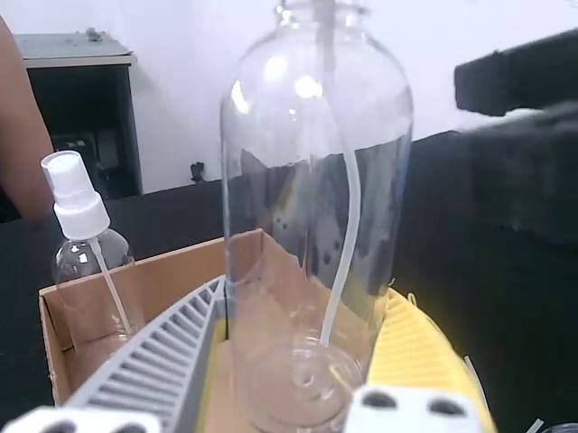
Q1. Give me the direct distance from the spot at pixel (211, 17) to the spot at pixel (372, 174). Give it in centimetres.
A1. 159.1 cm.

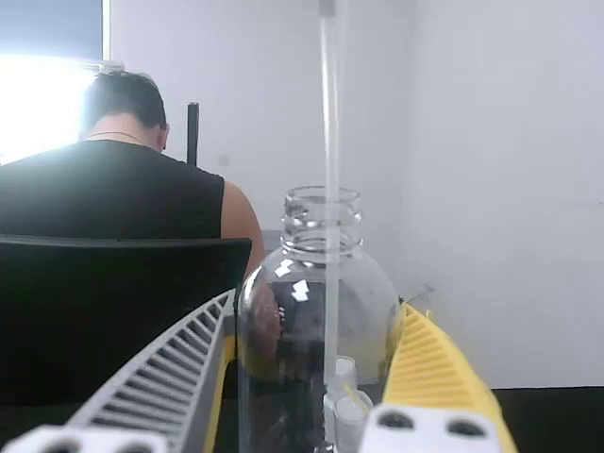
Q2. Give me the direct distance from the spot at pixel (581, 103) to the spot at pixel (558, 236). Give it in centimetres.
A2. 32.1 cm.

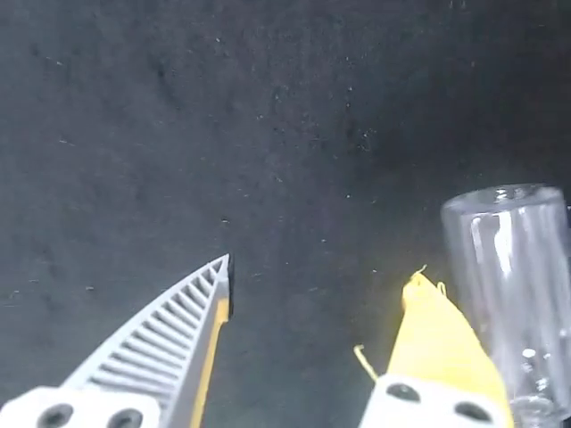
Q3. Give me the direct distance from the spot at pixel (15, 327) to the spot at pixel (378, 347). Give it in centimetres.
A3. 20.9 cm.

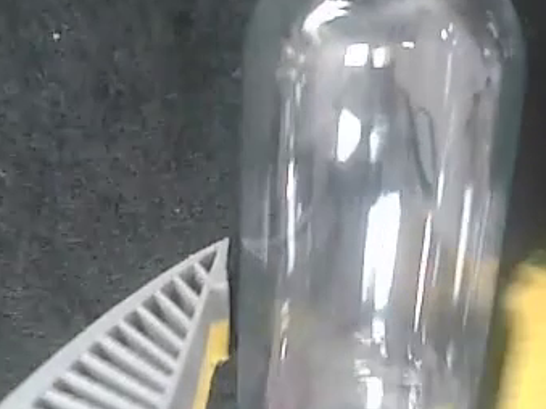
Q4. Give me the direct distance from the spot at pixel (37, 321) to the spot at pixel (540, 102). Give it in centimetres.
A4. 11.6 cm.

